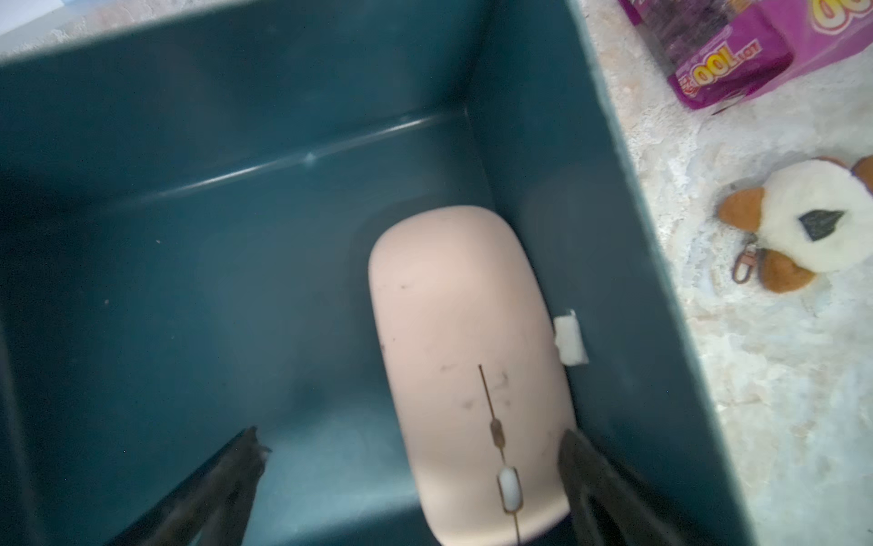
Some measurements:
What's the approach distance from the fingertips to the pink mouse at (467, 369) in centimeters?
1.5
Which way must you shift to be aligned with the pink mouse at (467, 369): left or right?
right
Find the gripper-frame vertical offset from the pointing axis to the pink mouse at (467, 369). (Unit: centimeters) Use signs: + is up.
+1.6
